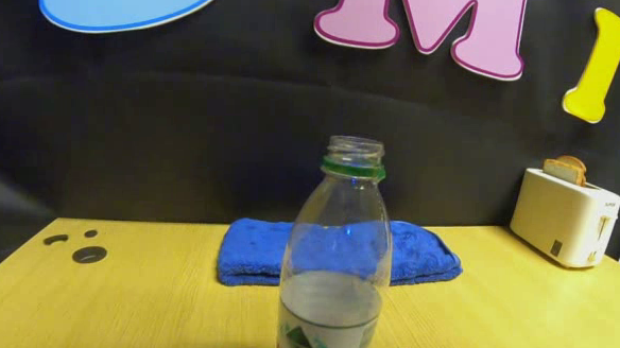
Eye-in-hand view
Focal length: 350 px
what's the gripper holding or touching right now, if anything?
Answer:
no gripper is visible in the photo, so i can't see it holding or touching anything.
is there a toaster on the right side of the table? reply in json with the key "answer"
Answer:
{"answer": "yes"}
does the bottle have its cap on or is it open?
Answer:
the bottle is open, with no cap on it.
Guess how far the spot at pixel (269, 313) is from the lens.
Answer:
approximately 33.1 centimeters
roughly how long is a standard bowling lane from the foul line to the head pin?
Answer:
it's about 60 feet, or a bit over 18 meters.
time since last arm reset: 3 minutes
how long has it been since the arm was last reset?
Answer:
3 minutes
